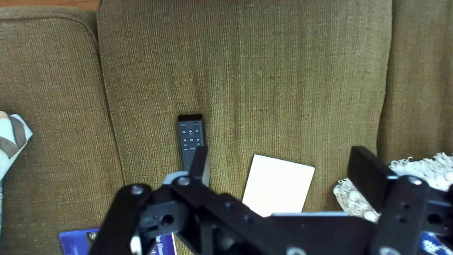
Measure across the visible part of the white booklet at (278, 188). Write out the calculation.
Actual size ≈ 12.6 cm
Edge pixels: (247, 181), (306, 196)
Size in the image = sqrt((306 - 247)^2 + (196 - 181)^2) = 61 px
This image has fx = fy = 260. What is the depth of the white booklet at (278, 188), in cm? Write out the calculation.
Distance = focal length * actual size / size in the image = 260 * 12.6 / 61 = 53.7 cm
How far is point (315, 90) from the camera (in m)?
0.48
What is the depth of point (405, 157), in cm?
52.8
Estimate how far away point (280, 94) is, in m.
0.48
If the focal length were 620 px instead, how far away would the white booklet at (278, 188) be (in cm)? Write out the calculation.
Distance = focal length * actual size / size in the image = 620 * 12.6 / 61 = 128.1 cm
